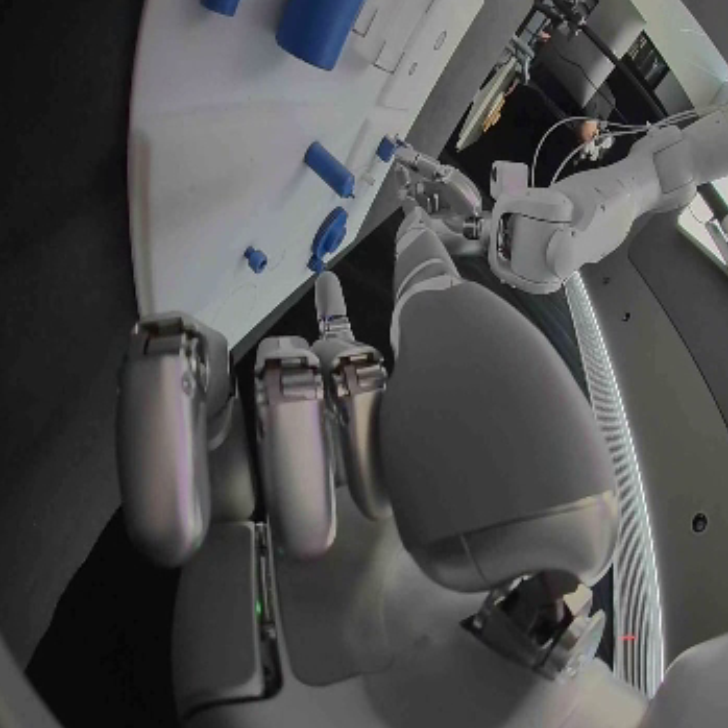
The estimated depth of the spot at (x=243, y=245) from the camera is 18 cm.
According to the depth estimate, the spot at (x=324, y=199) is 26 cm from the camera.
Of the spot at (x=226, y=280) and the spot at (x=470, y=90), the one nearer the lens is the spot at (x=226, y=280).
